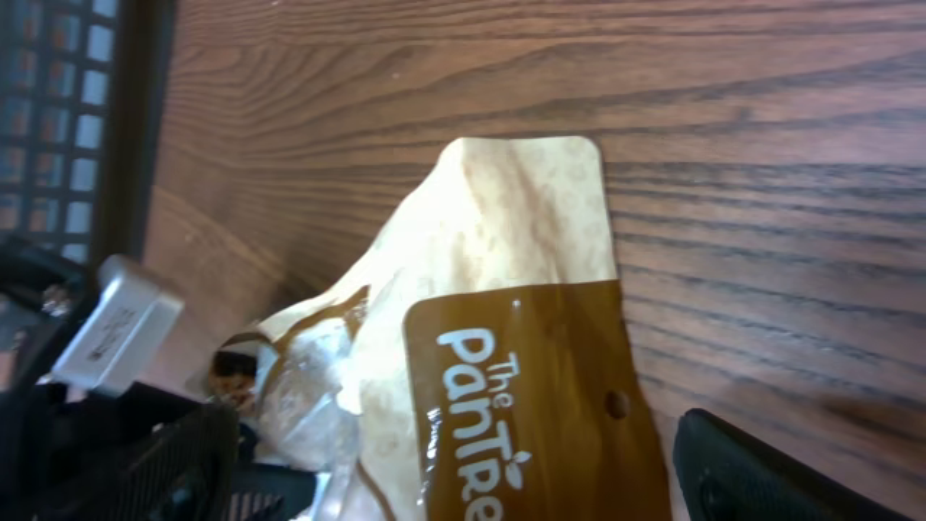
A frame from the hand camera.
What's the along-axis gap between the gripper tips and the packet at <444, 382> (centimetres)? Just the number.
2.2
